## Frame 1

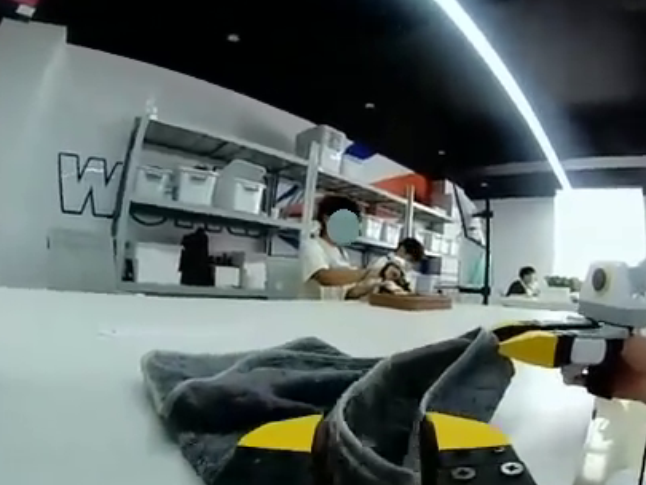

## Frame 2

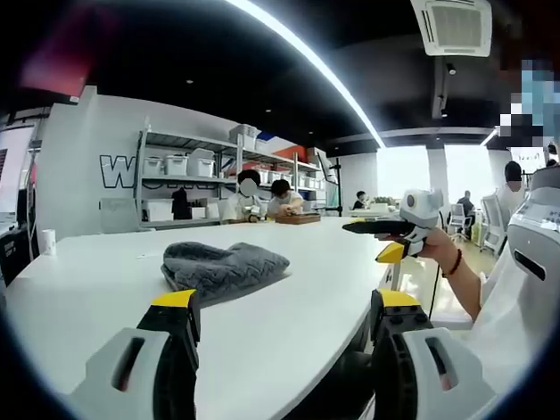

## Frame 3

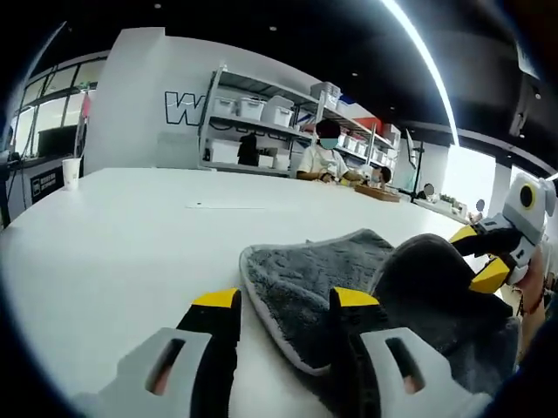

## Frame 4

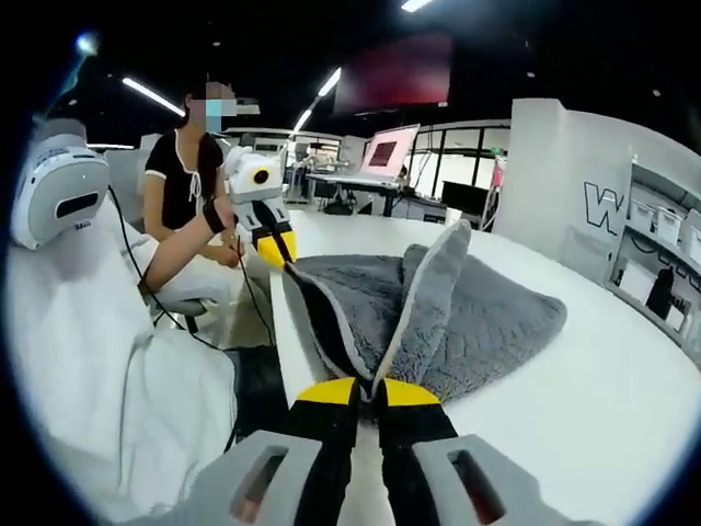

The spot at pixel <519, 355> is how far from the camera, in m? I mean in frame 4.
about 0.17 m
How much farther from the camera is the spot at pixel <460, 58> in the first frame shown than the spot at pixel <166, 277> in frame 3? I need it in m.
2.41 m
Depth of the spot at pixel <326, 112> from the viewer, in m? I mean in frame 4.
about 4.37 m
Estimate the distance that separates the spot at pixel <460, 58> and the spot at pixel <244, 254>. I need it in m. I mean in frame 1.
about 2.61 m
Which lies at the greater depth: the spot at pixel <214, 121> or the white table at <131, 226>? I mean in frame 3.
the spot at pixel <214, 121>
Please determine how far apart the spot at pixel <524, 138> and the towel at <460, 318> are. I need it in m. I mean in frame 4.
about 3.01 m
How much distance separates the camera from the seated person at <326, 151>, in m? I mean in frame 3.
about 1.69 m
